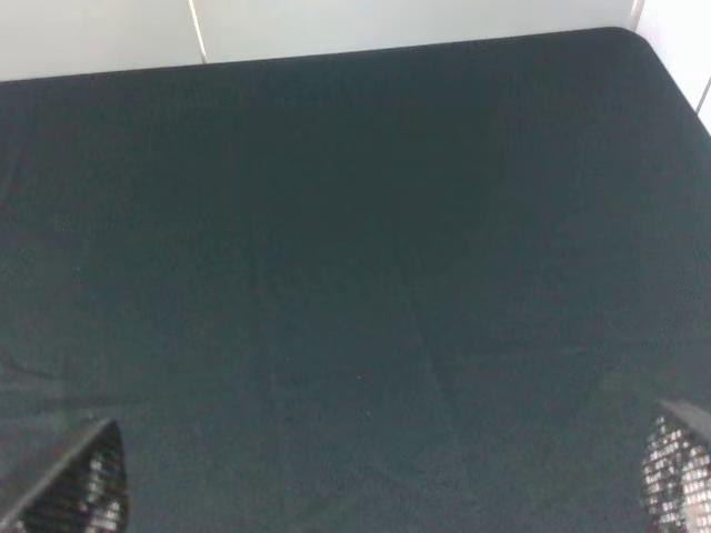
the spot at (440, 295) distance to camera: 448 mm.
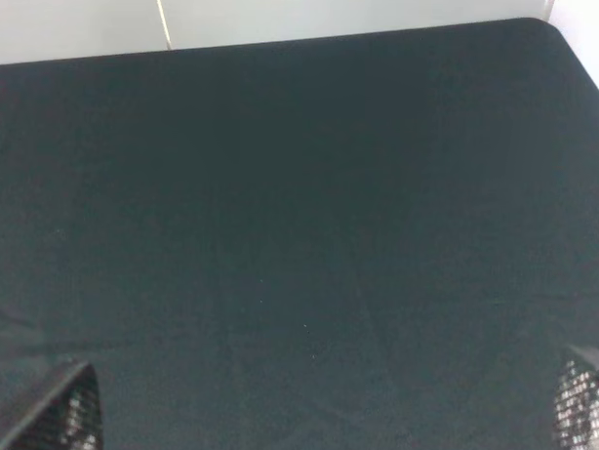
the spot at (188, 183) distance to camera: 502 mm.
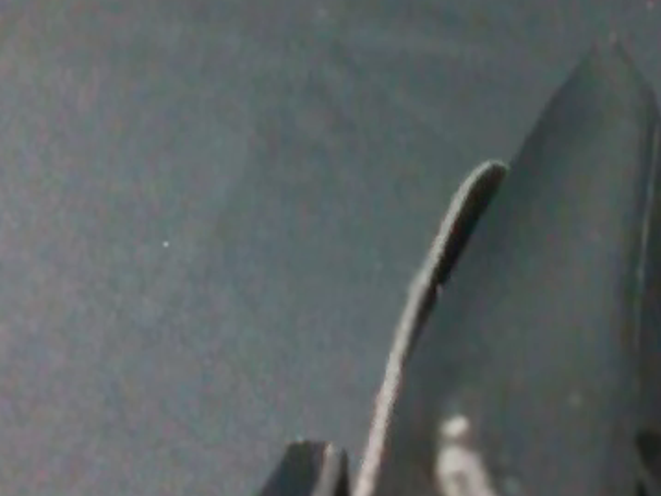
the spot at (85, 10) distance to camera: 265 mm.
